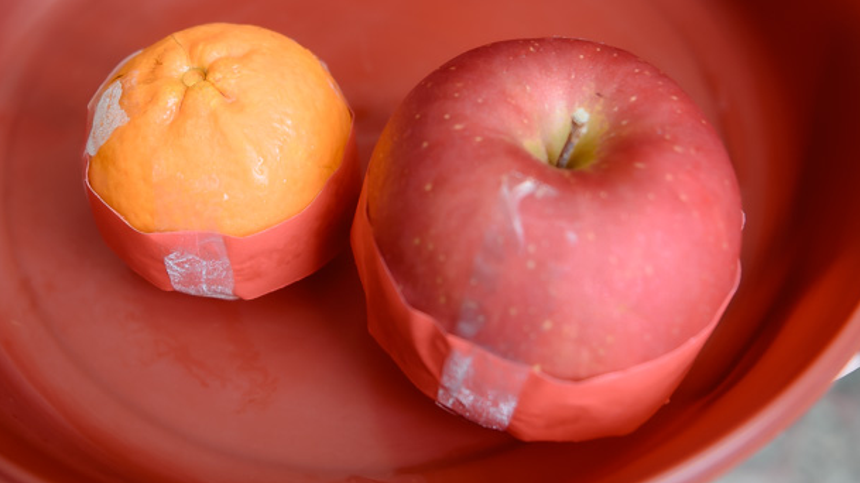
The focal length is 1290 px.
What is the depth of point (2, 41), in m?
0.42
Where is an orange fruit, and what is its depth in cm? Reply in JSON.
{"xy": [216, 133], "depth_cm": 33.0}
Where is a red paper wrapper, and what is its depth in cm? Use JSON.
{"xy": [509, 379], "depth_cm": 30.0}
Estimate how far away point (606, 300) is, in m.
0.29
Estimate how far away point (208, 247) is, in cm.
33.0
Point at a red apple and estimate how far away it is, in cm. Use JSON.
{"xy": [557, 209], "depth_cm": 29.9}
